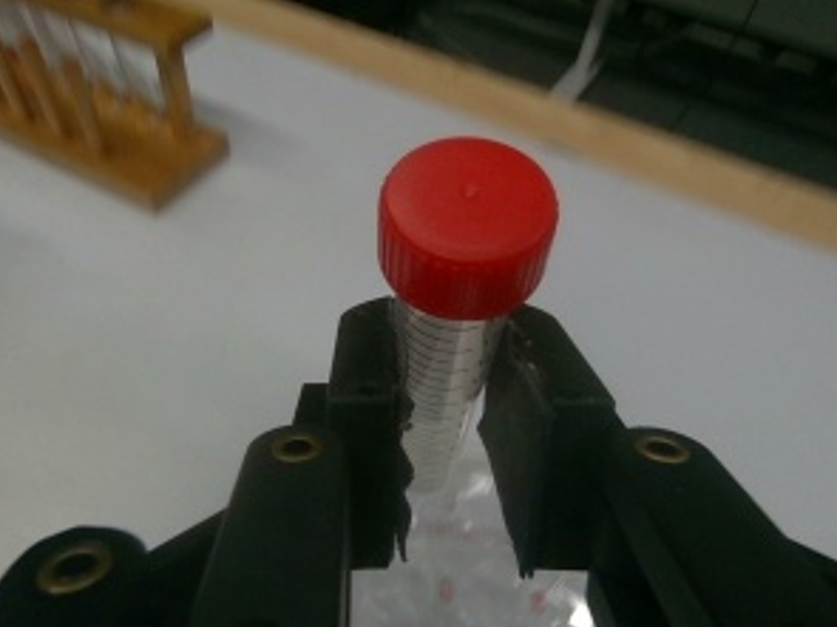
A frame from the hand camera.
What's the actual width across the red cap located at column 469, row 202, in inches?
0.6 in
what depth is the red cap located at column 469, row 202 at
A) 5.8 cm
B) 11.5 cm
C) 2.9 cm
A) 5.8 cm
